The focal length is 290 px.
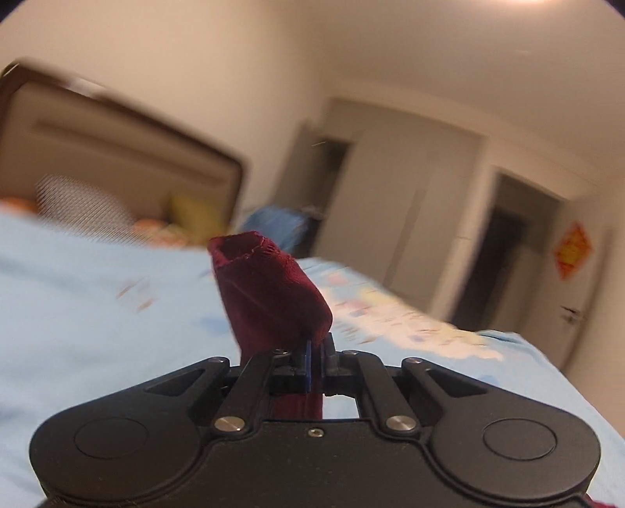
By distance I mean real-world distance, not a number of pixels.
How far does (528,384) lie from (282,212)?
232.4 cm

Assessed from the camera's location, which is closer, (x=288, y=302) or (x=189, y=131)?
(x=288, y=302)

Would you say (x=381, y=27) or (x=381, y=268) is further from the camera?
(x=381, y=268)

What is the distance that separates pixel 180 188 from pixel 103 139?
0.594m

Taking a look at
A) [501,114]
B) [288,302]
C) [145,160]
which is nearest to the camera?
[288,302]

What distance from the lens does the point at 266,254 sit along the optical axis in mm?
113

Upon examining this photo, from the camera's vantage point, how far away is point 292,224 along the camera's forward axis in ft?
8.379

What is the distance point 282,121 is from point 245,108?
1.691 ft

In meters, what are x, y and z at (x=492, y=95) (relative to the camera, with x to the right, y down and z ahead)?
(1.645, -1.616, 2.008)

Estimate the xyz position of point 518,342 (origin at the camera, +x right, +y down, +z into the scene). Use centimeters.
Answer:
(99.8, 36.2, 116.4)

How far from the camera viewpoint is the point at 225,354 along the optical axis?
1.461 feet

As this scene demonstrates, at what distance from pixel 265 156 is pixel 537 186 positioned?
2682 millimetres

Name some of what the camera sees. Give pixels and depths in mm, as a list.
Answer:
- blue bedspread (98, 313): 345 mm

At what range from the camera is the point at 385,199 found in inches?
107.83

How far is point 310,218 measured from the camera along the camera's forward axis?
3119mm

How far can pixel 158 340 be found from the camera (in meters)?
0.398

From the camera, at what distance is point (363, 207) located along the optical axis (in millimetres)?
2818

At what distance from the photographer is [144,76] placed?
3.846ft
